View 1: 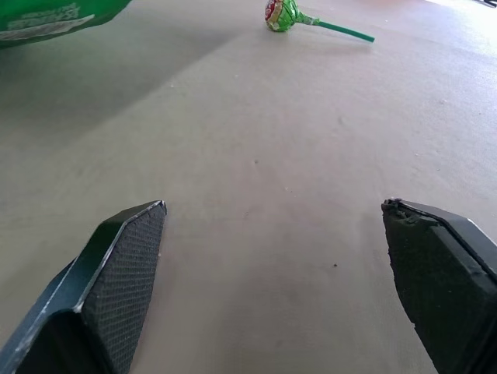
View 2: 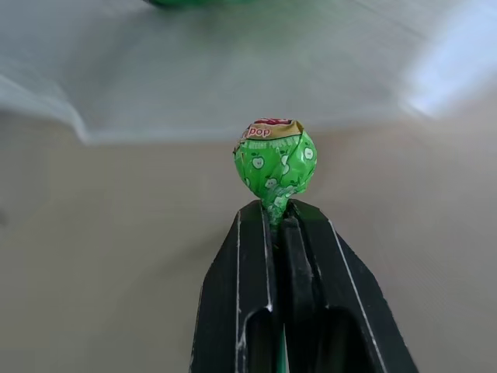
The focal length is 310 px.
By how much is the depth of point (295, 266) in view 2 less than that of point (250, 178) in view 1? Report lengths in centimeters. 6.1 cm
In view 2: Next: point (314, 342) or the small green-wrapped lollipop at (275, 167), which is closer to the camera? point (314, 342)
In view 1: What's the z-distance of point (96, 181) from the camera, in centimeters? 11.6 cm
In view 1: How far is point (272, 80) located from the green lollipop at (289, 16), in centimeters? 7.2 cm
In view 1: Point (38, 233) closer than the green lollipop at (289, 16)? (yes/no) yes
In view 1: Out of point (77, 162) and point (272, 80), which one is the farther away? point (272, 80)
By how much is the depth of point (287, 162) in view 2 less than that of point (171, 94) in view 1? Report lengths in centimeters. 7.6 cm
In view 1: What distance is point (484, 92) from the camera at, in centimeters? 19.2 cm
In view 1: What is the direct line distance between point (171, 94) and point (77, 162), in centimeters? 6.2 cm
